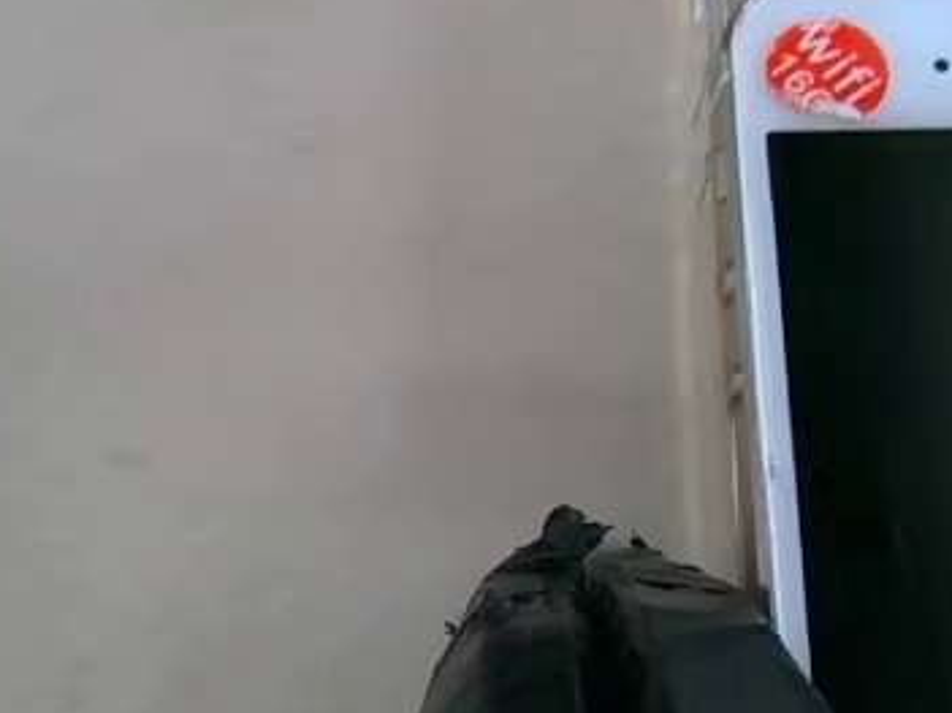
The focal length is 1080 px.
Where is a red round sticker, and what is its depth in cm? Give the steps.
Pixel: (831, 71)
Opposite edges: (766, 59), (890, 73)
Size in the image = sqrt((890 - 766)^2 + (73 - 59)^2) = 125 px
True size ≈ 1.2 cm
Depth = focal length * true size / size in the image = 1080 * 1.2 / 125 = 10.4 cm
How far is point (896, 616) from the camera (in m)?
0.09
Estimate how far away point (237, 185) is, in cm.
11.4
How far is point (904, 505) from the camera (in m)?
0.10
